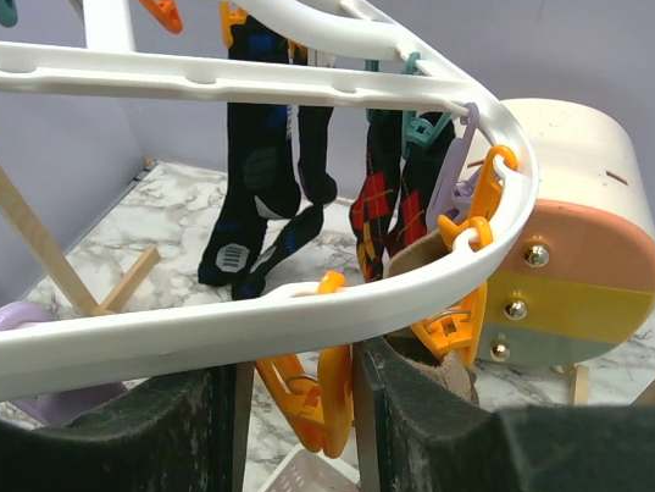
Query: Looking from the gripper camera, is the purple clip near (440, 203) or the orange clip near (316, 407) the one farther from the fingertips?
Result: purple clip
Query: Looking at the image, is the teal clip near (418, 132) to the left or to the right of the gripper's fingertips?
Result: right
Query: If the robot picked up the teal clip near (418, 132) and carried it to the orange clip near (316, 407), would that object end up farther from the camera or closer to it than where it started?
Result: closer
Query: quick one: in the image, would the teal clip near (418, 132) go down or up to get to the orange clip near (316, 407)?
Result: down
